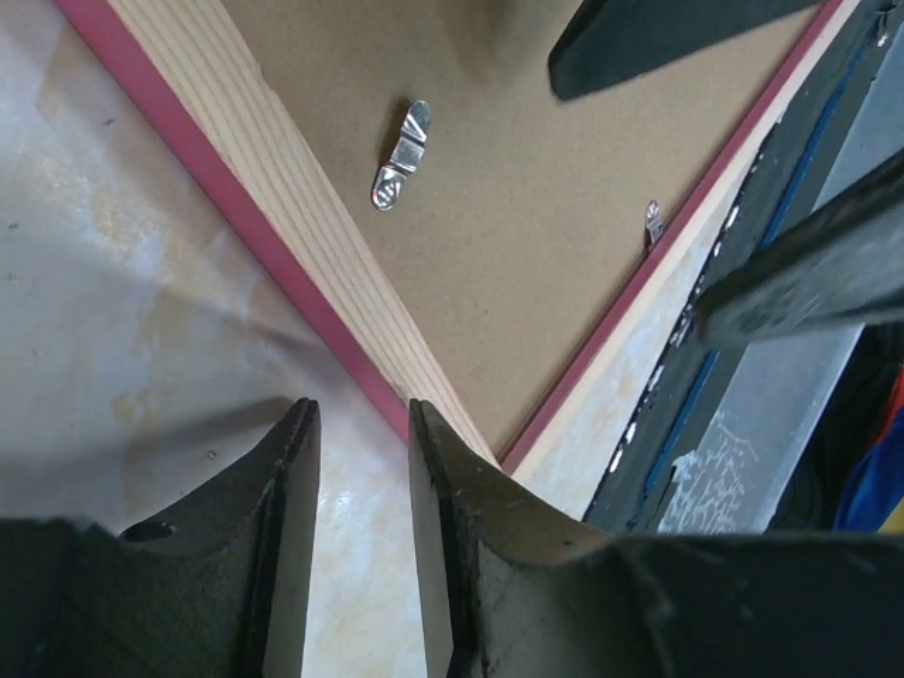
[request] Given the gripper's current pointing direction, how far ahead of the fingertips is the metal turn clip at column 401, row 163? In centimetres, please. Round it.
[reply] I'd say 3 centimetres.
